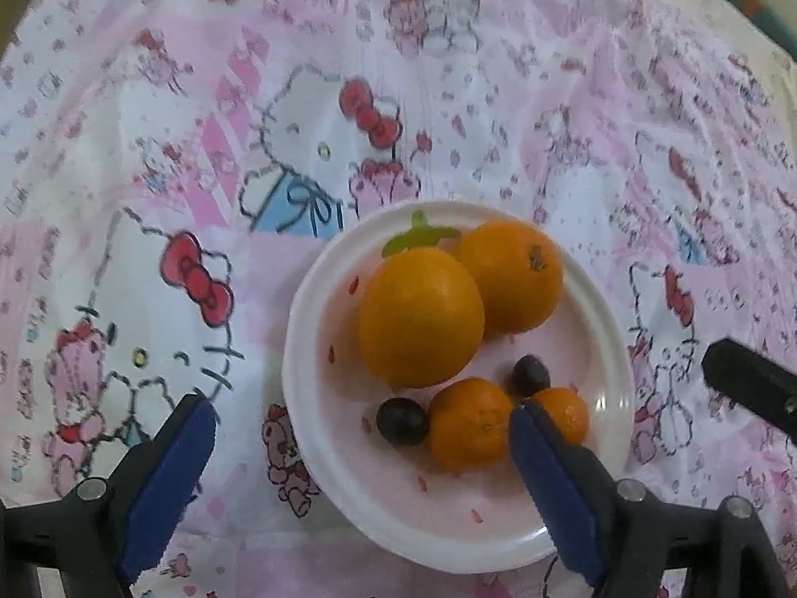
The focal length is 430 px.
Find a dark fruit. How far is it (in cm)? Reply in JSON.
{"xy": [401, 420], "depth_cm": 18.4}
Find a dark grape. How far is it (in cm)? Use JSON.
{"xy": [531, 374], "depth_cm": 21.0}
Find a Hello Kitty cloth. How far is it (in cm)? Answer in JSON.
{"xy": [271, 54], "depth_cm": 26.2}
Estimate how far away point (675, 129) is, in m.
0.34
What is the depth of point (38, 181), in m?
0.20
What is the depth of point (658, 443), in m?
0.21
